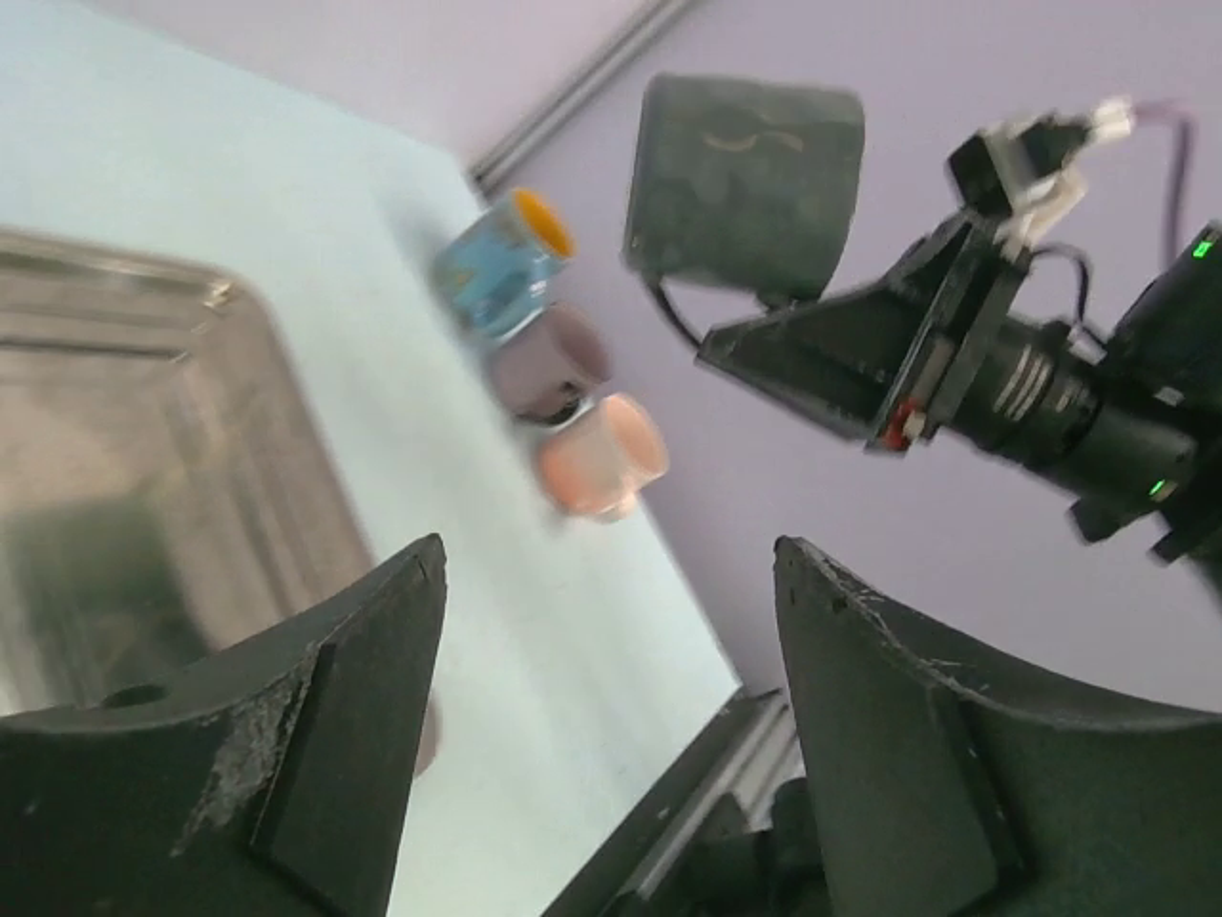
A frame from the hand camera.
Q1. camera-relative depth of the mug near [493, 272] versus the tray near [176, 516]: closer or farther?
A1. farther

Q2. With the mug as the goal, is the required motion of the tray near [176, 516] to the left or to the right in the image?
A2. right

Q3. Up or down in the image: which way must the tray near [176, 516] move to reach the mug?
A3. up

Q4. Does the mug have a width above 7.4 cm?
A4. yes

